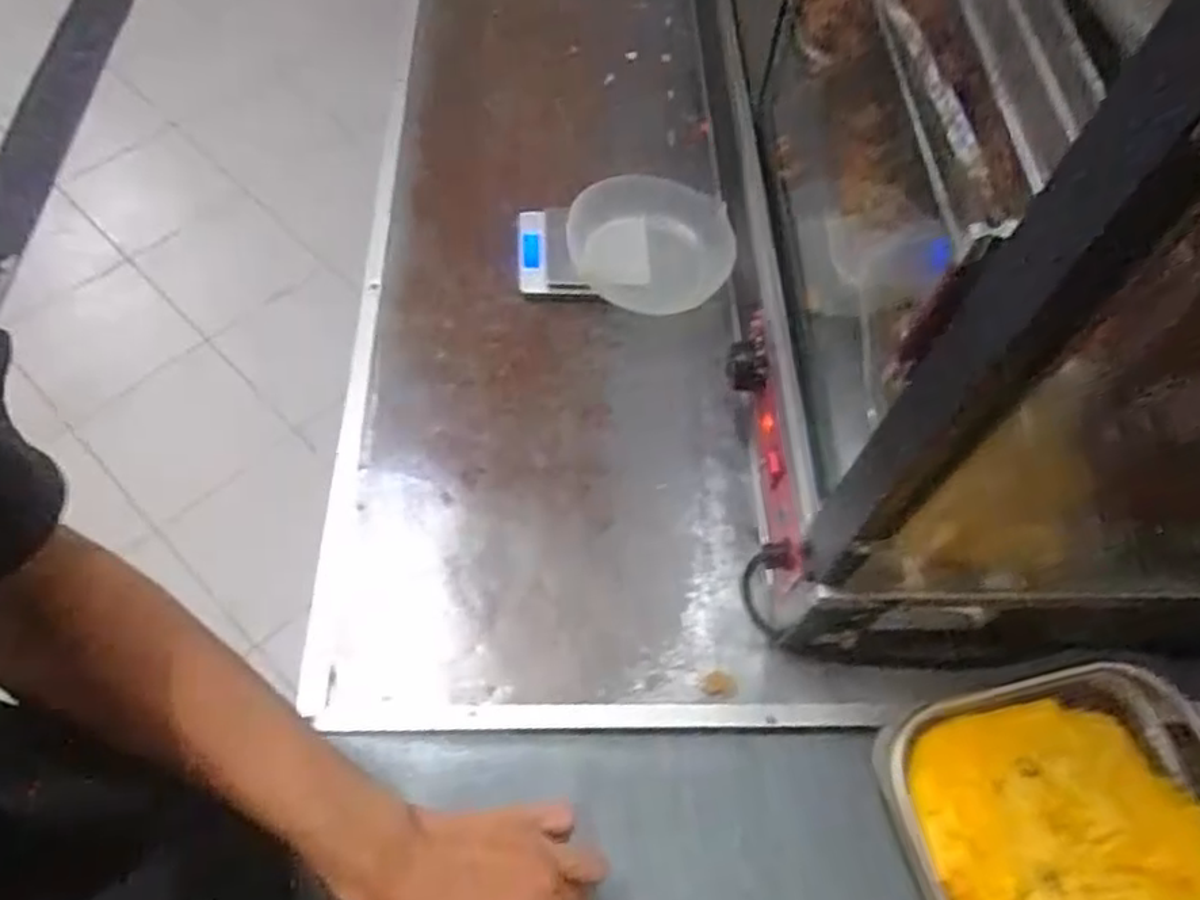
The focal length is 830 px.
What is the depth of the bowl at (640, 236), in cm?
79.3
